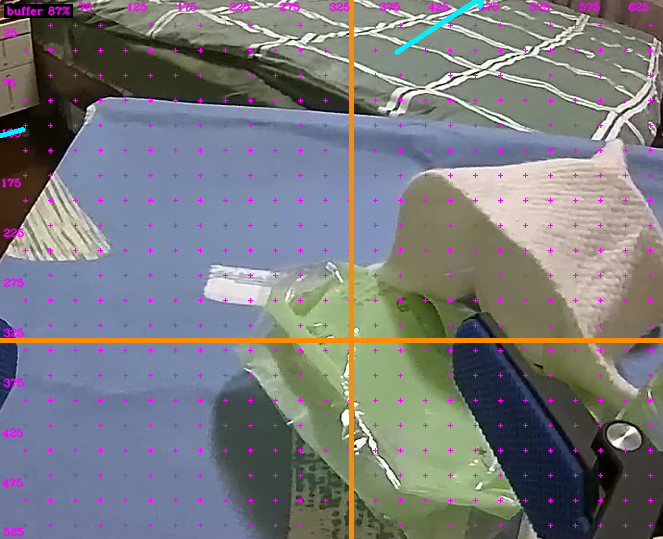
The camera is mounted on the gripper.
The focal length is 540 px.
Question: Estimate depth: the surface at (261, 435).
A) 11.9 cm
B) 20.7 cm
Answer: B)

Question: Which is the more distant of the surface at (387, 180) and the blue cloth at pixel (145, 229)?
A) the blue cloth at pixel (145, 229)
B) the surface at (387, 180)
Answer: B)

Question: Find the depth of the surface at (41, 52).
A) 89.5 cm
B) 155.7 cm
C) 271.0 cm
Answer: B)

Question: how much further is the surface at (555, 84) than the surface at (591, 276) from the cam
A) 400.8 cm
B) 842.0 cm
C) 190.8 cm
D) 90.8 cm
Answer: D)

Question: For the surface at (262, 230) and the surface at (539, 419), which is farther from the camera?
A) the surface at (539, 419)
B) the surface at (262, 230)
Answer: B)

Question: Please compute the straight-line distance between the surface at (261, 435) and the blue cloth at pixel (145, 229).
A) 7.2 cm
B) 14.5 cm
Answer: B)

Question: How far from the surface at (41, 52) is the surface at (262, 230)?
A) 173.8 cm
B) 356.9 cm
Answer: A)

